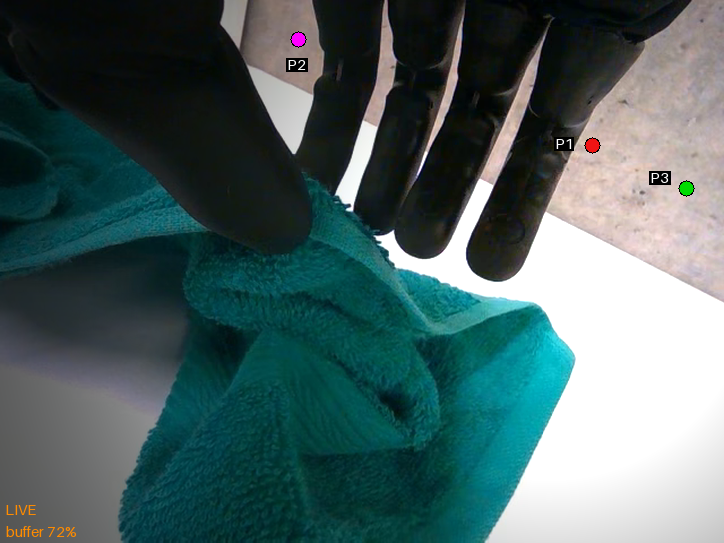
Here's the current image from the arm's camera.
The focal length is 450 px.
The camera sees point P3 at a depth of 0.543 m.
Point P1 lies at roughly 0.592 m from the camera.
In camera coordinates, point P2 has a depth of 0.834 m.
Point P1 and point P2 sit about 0.558 m from each other.
